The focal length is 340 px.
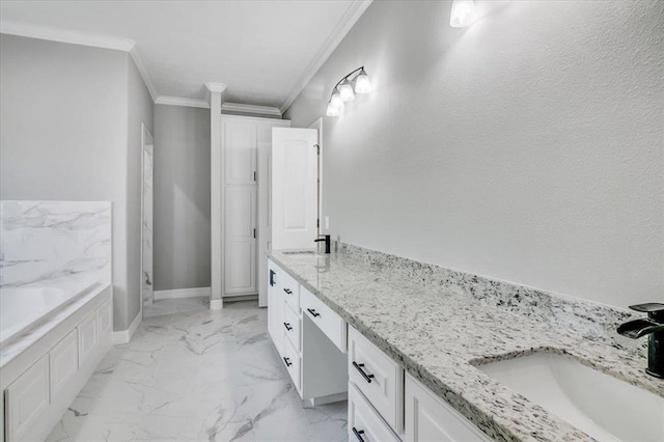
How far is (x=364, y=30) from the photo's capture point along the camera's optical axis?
8.01 ft

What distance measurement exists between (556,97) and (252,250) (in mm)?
3949

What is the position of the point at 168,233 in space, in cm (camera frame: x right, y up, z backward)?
(-225, -18, -473)

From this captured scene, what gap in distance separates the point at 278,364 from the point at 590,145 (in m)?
2.47

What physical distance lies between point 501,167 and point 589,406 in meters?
0.80

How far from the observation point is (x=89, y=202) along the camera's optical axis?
3037 millimetres

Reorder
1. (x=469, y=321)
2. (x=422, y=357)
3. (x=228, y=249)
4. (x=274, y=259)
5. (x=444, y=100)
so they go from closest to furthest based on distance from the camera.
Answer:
(x=422, y=357) < (x=469, y=321) < (x=444, y=100) < (x=274, y=259) < (x=228, y=249)

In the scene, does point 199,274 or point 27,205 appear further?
point 199,274

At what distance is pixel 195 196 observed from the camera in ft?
16.0

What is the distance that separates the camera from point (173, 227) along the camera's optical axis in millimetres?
4754

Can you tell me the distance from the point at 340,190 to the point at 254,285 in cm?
229

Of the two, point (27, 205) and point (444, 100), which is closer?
point (444, 100)

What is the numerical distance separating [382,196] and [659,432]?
64.2 inches

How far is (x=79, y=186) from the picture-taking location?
3039mm

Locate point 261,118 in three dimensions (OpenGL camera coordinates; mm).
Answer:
(-954, 1392, -4680)

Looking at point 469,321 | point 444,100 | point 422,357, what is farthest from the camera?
point 444,100

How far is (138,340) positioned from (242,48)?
2904mm

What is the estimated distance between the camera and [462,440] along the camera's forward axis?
690mm

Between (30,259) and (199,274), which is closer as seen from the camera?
(30,259)

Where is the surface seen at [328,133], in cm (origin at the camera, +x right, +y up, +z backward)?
(-3, 80, -315)

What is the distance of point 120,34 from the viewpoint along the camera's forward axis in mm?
2975

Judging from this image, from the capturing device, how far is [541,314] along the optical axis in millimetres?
1111

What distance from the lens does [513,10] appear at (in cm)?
125
